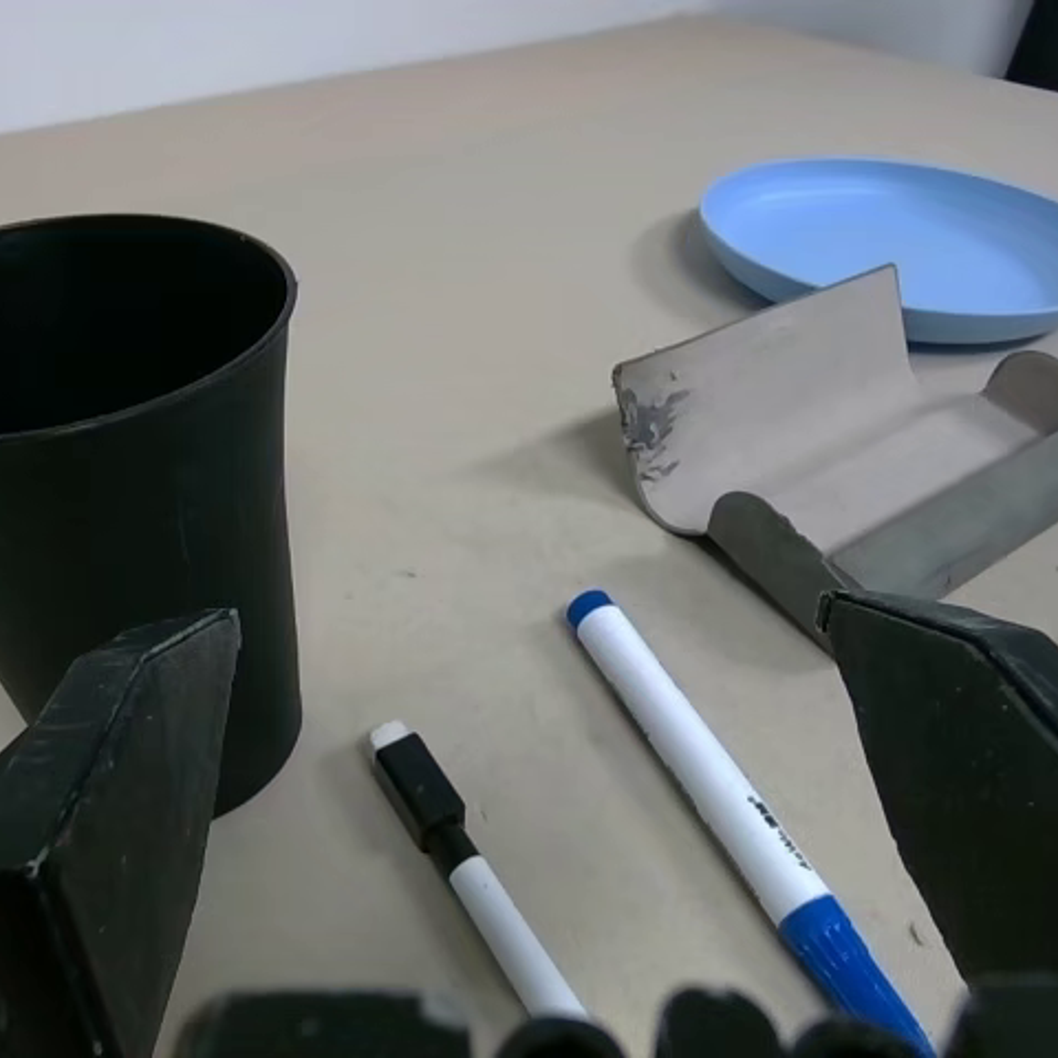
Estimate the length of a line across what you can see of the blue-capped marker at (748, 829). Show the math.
Physical size ~ 1.3 cm
Edge pixels: (723, 847), (772, 813)
Apparent size = sqrt((772 - 723)**2 + (847 - 813)**2) = 60 px
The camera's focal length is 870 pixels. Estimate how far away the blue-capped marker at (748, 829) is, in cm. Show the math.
Depth = focal length * physical size / apparent size = 870 * 1.3 / 60 = 18.9 cm
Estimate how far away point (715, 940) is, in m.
0.184
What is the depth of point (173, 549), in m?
0.146
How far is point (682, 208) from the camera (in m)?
0.480
